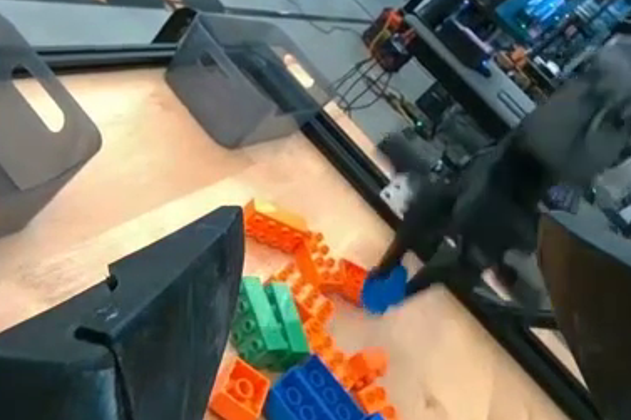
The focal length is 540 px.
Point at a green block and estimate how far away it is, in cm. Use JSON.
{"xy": [278, 290], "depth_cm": 45.2}
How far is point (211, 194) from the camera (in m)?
0.54
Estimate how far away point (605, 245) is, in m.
0.09
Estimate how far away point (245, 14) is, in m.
3.49
